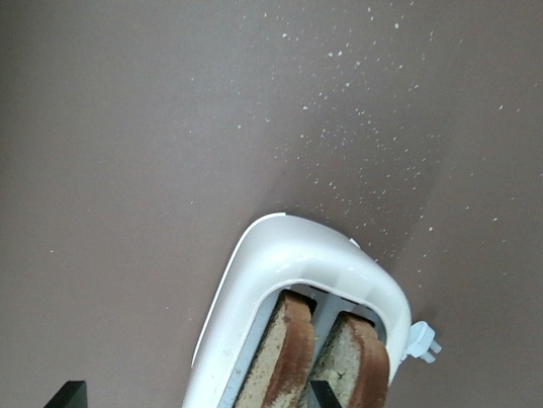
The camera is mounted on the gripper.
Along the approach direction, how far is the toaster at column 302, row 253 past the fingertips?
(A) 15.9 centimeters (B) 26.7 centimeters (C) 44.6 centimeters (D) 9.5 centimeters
D
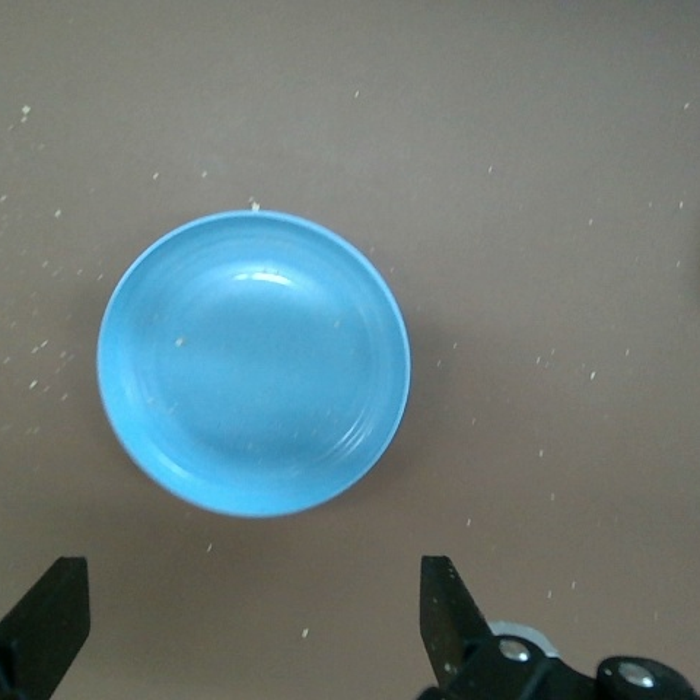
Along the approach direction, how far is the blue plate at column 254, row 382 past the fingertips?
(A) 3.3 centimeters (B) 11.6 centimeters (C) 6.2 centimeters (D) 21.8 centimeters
D
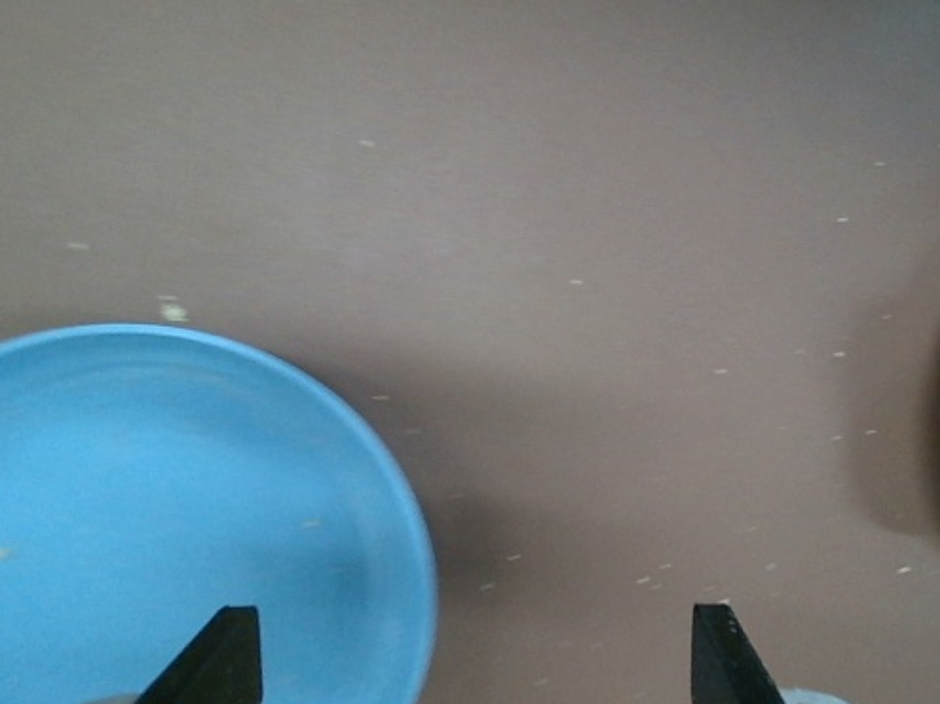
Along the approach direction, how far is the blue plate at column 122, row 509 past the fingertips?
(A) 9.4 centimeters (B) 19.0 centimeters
A
